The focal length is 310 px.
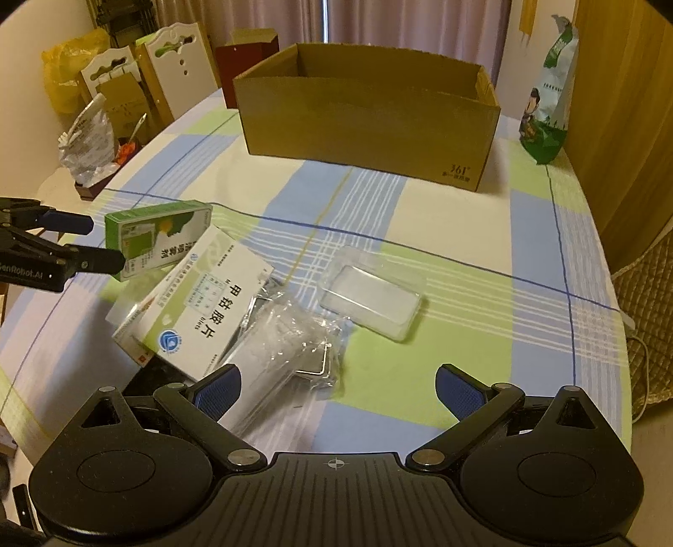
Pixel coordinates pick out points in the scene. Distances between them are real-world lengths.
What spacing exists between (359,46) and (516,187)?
346 millimetres

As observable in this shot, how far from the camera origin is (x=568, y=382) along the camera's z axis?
8.96 inches

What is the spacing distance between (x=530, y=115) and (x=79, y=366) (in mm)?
727

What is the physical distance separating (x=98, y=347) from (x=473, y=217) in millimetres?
451

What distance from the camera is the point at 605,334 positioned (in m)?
0.251

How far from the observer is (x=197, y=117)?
536 mm

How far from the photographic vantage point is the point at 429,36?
1008 mm

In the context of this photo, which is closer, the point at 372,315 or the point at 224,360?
the point at 224,360

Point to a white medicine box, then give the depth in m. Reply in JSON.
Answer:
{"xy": [197, 299], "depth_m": 0.237}

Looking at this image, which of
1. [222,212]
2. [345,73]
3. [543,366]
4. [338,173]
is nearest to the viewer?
[543,366]

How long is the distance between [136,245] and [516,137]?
62.2 cm

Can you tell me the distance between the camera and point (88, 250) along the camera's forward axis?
0.529ft

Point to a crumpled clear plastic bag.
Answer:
[290, 336]

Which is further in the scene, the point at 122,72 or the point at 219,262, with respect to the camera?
the point at 122,72

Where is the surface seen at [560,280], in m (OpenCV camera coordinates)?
(0.255, -0.012, 0.294)

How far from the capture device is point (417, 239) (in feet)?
1.081

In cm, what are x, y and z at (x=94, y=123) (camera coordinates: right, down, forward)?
(-90.7, -62.7, 78.6)

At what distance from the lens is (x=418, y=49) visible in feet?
3.566

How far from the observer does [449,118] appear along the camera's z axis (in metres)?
0.302
